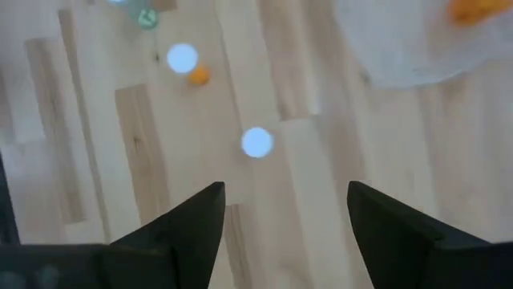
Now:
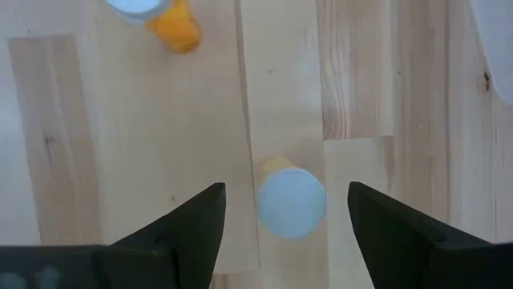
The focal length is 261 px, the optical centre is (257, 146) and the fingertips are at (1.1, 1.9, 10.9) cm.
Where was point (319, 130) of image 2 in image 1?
[277, 116]
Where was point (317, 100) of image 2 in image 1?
[274, 99]
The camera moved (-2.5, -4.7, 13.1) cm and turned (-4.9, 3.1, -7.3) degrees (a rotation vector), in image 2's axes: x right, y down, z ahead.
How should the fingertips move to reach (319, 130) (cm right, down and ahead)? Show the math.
Match in image 1: (277, 116)
Lens distortion: small
With the camera's turn undone = (277, 116) rotated by (4.9, -3.1, 7.3) degrees = (268, 95)
Parallax in x = 268 - 319 = -51 px
Pixels from centre = 268 - 257 = 11 px
Depth = (focal length × move right - pixels from centre × move ahead) / parallax = (261 × (-2.5) - 11 × 13.1) / (-51) = (-652.5 - 144.1) / (-51) = -796.6 / (-51) = 15.6 cm
Right of the camera = (x - centre x) × depth / focal length = (319 - 257) × 15.6 / 261 = 3.7 cm
Down from the camera = (y - centre y) × depth / focal length = (130 - 146) × 15.6 / 261 = -1.0 cm
Offset = (right, down, depth) - fingertips = (3.7, -1.0, 15.6) - (1.1, 1.9, 10.9) = (2.6, -2.9, 4.7) cm
If I closed now, would that point be between the fingertips? no
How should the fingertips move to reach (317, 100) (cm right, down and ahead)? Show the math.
Match in image 1: (274, 99)
Lens distortion: small
With the camera's turn undone = (274, 99) rotated by (4.9, -3.1, 7.3) degrees = (267, 77)
Parallax in x = 267 - 317 = -50 px
Pixels from centre = 267 - 257 = 10 px
Depth = (focal length × move right - pixels from centre × move ahead) / parallax = (261 × (-2.5) - 10 × 13.1) / (-50) = (-652.5 - 131) / (-50) = -783.5 / (-50) = 15.7 cm
Right of the camera = (x - centre x) × depth / focal length = (317 - 257) × 15.7 / 261 = 3.6 cm
Down from the camera = (y - centre y) × depth / focal length = (100 - 146) × 15.7 / 261 = -2.8 cm
Offset = (right, down, depth) - fingertips = (3.6, -2.8, 15.7) - (1.1, 1.9, 10.9) = (2.5, -4.7, 4.8) cm
If I closed now, would that point be between the fingertips? no
